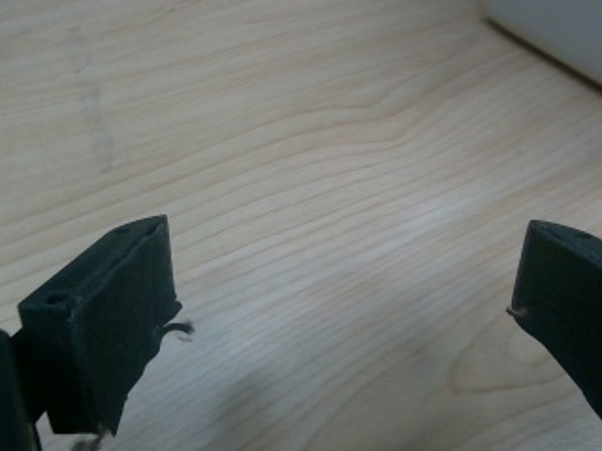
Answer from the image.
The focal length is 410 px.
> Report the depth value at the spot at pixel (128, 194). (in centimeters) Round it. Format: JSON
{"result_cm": 17}
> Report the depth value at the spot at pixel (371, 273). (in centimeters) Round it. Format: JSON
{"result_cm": 14}
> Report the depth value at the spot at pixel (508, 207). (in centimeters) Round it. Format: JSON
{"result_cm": 15}
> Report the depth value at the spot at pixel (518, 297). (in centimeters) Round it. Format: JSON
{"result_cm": 9}
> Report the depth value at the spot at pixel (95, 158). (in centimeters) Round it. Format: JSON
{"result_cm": 19}
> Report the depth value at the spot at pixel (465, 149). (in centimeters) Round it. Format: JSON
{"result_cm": 17}
